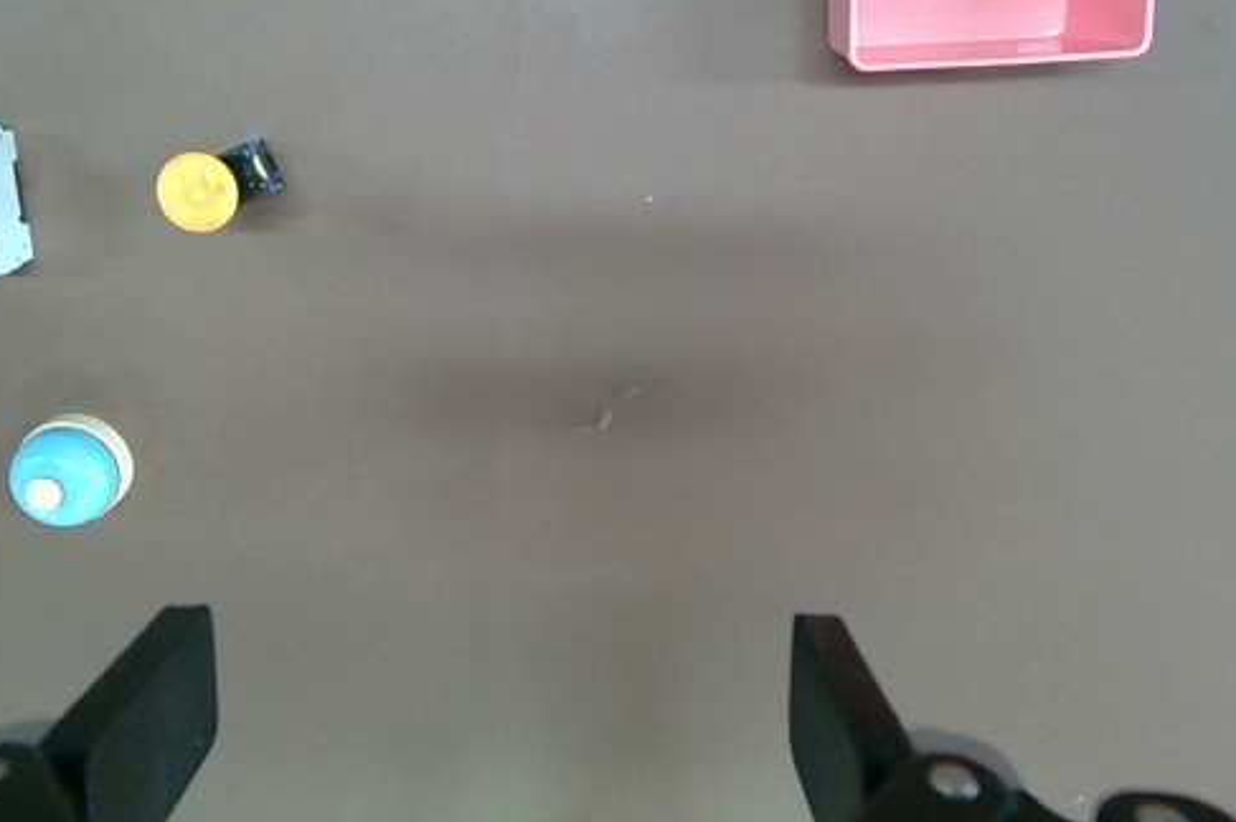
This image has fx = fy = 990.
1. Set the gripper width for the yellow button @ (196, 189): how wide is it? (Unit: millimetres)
Around 37 millimetres
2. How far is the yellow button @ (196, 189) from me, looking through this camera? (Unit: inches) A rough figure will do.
Around 18 inches
